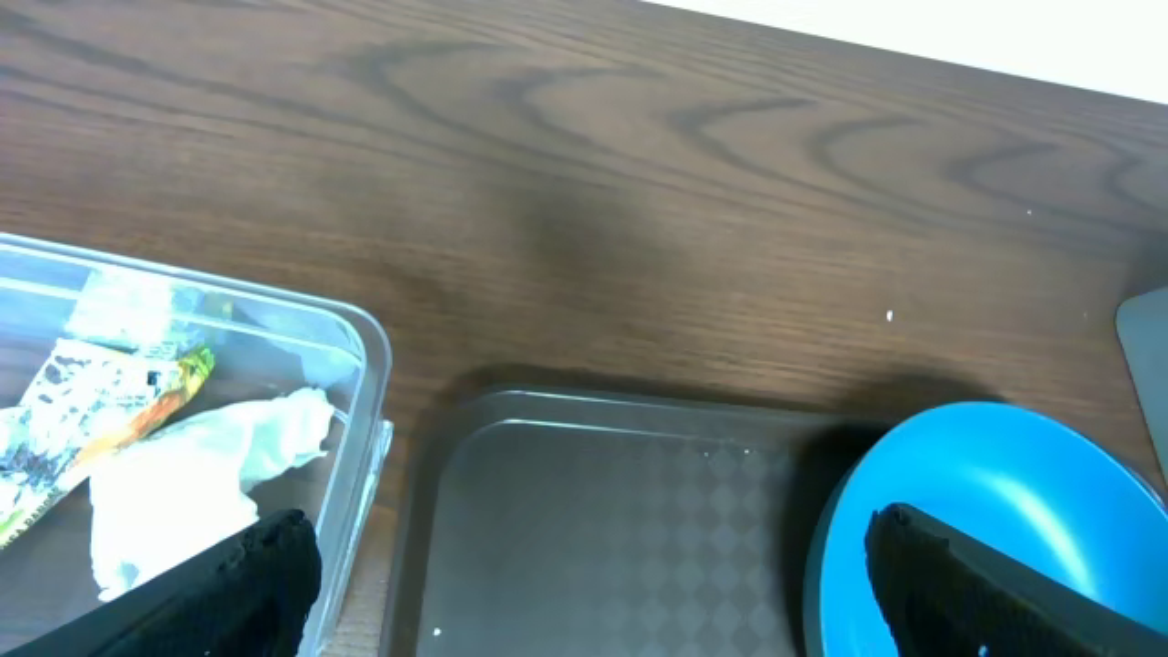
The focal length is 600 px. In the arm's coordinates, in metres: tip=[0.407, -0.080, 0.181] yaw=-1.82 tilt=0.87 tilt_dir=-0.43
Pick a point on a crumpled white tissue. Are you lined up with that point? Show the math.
Crumpled white tissue: pixel (201, 475)
Where the gripper would land if it went straight down: (496, 561)
Offset right in the picture ~ -0.119 m
Offset up in the picture ~ 0.029 m
Picture right, in the arm's axes = (cos(yaw), sin(yaw)) = (cos(-1.82), sin(-1.82)) = (-0.247, -0.969)
Picture up, in the arm's axes = (-sin(yaw), cos(yaw)) = (0.969, -0.247)
Move = offset right * picture right + offset up * picture up = -0.119 * (-0.247, -0.969) + 0.029 * (0.969, -0.247) = (0.057, 0.108) m
Target = tip + move = (0.407, -0.080) + (0.057, 0.108) = (0.464, 0.028) m
Length of the move = sqrt(0.057**2 + 0.108**2) = 0.122 m
Lined up (within 0.02 m)? 0.122 >= 0.02, so no
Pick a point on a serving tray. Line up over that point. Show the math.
Serving tray: pixel (604, 493)
Where the gripper would land if it went straight down: (496, 561)
Offset right in the picture ~ 0.049 m
Offset up in the picture ~ 0.031 m
Picture right, in the arm's axes = (cos(yaw), sin(yaw)) = (cos(-1.82), sin(-1.82)) = (-0.247, -0.969)
Picture up, in the arm's axes = (-sin(yaw), cos(yaw)) = (0.969, -0.247)
Move = offset right * picture right + offset up * picture up = 0.049 * (-0.247, -0.969) + 0.031 * (0.969, -0.247) = (0.018, -0.055) m
Target = tip + move = (0.407, -0.080) + (0.018, -0.055) = (0.425, -0.135) m
Length of the move = sqrt(0.018**2 + (-0.055)**2) = 0.058 m
Lined up to begin with (within 0.02 m)? 0.058 >= 0.02, so no
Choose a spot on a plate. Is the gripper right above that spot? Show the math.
Plate: pixel (1024, 475)
Where the gripper would land if it went straight down: (496, 561)
Offset right in the picture ~ 0.269 m
Offset up in the picture ~ 0.044 m
Picture right, in the arm's axes = (cos(yaw), sin(yaw)) = (cos(-1.82), sin(-1.82)) = (-0.247, -0.969)
Picture up, in the arm's axes = (-sin(yaw), cos(yaw)) = (0.969, -0.247)
Move = offset right * picture right + offset up * picture up = 0.269 * (-0.247, -0.969) + 0.044 * (0.969, -0.247) = (-0.024, -0.272) m
Target = tip + move = (0.407, -0.080) + (-0.024, -0.272) = (0.383, -0.352) m
Length of the move = sqrt((-0.024)**2 + (-0.272)**2) = 0.273 m
Lined up (within 0.02 m)? 0.273 >= 0.02, so no
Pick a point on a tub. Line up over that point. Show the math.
Tub: pixel (365, 349)
Where the gripper would land if it went straight down: (496, 561)
Offset right in the picture ~ -0.053 m
Offset up in the picture ~ 0.061 m
Picture right, in the arm's axes = (cos(yaw), sin(yaw)) = (cos(-1.82), sin(-1.82)) = (-0.247, -0.969)
Picture up, in the arm's axes = (-sin(yaw), cos(yaw)) = (0.969, -0.247)
Move = offset right * picture right + offset up * picture up = -0.053 * (-0.247, -0.969) + 0.061 * (0.969, -0.247) = (0.072, 0.036) m
Target = tip + move = (0.407, -0.080) + (0.072, 0.036) = (0.479, -0.044) m
Length of the move = sqrt(0.072**2 + 0.036**2) = 0.080 m
Lined up to begin with (within 0.02 m)? 0.080 >= 0.02, so no
